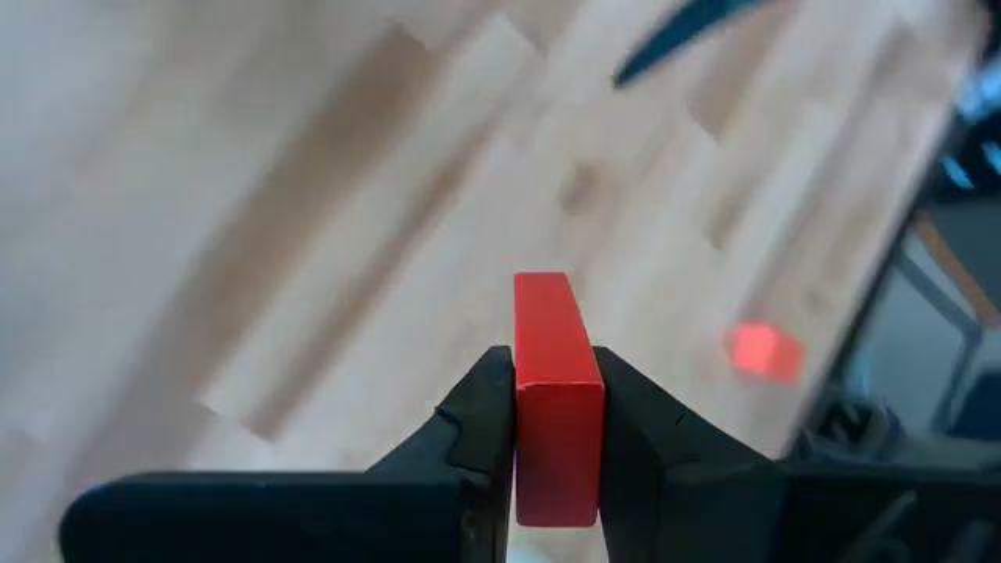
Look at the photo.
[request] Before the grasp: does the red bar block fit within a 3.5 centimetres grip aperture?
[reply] yes
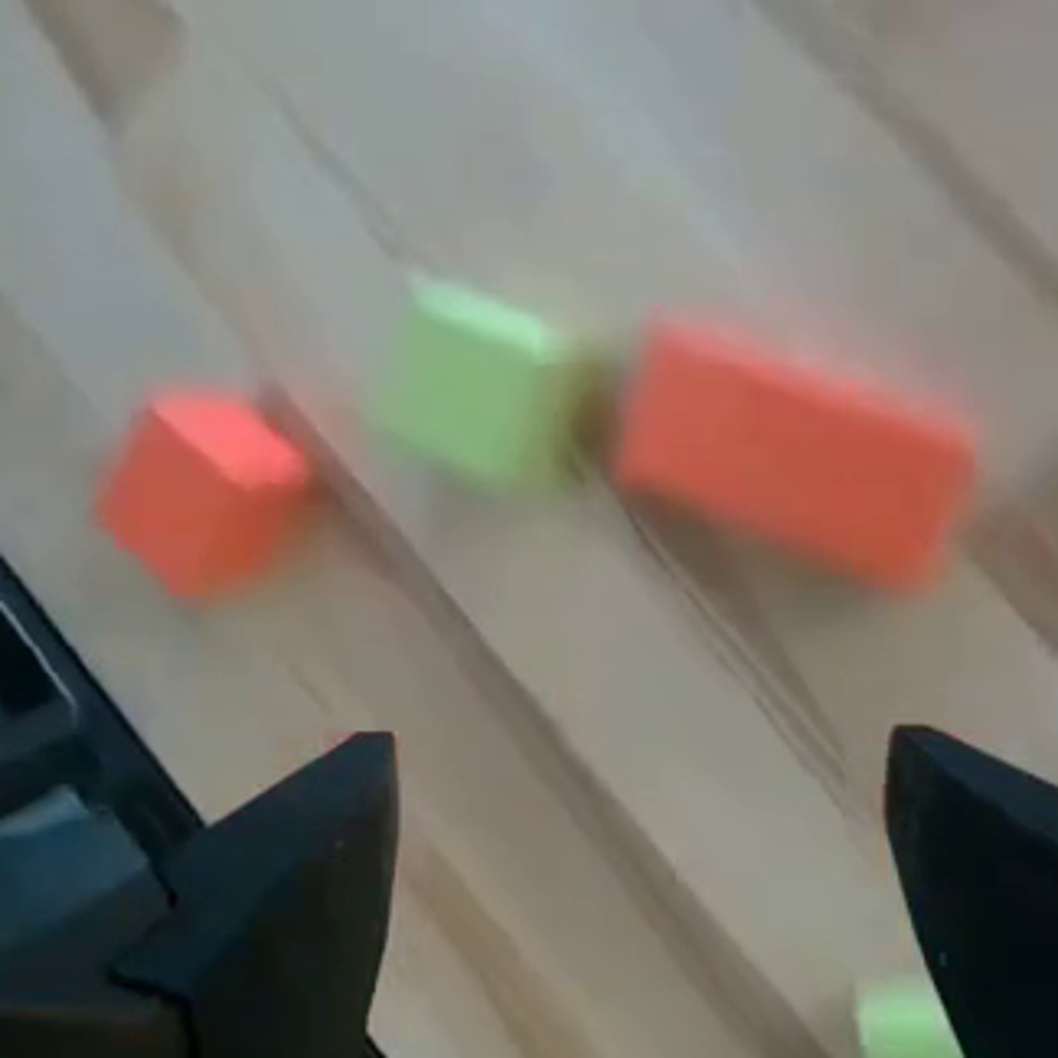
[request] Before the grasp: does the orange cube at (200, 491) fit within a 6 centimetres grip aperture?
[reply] yes
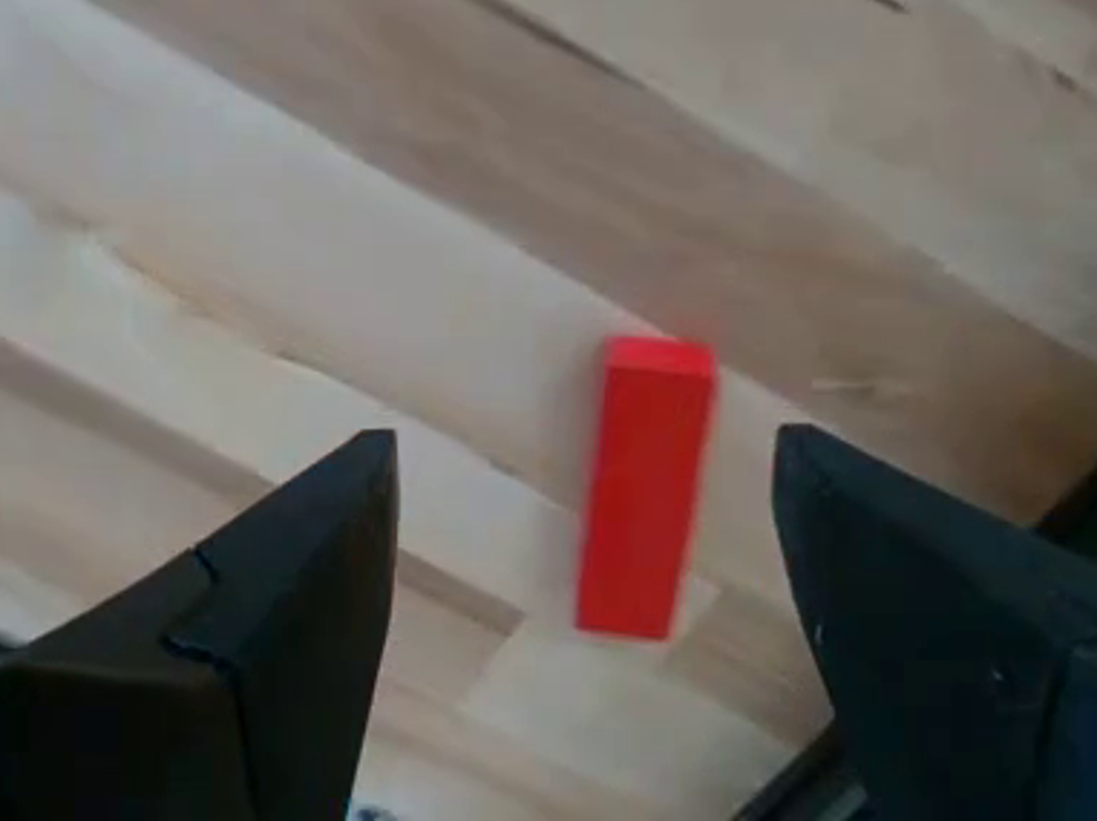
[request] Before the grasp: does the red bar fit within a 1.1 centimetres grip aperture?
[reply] no
